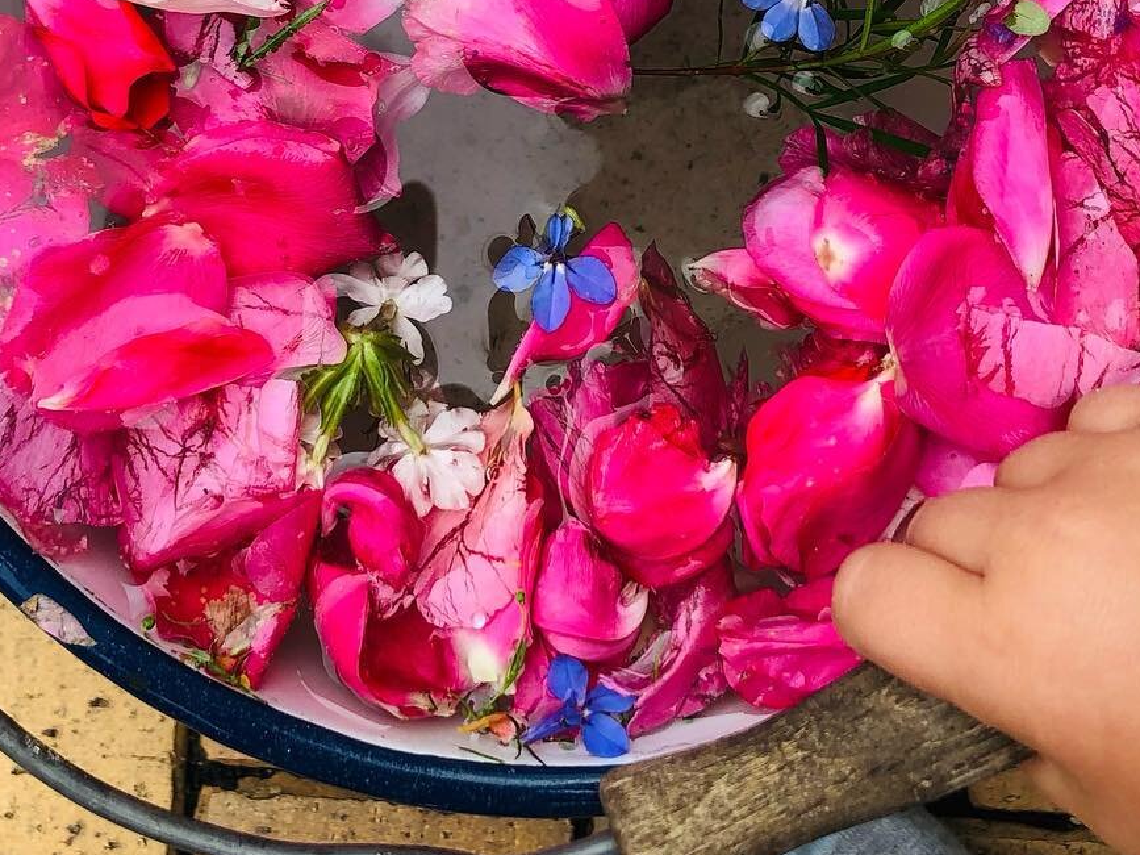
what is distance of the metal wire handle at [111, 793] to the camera Approximately 21.5 in
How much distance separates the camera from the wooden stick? Approximately 20.2 in
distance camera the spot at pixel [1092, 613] Approximately 19.6 in
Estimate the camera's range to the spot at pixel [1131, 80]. Approximately 22.4 in
